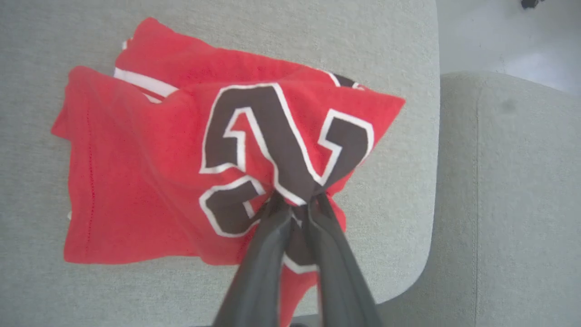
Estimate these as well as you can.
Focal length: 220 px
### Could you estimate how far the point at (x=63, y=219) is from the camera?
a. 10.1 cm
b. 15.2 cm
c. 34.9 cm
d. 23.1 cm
b

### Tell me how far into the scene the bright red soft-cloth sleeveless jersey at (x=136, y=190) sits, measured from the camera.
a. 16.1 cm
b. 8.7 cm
a

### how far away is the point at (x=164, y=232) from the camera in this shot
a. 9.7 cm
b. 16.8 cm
b

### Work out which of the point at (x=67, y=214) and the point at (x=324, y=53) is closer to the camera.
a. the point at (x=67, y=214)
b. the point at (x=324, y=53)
a

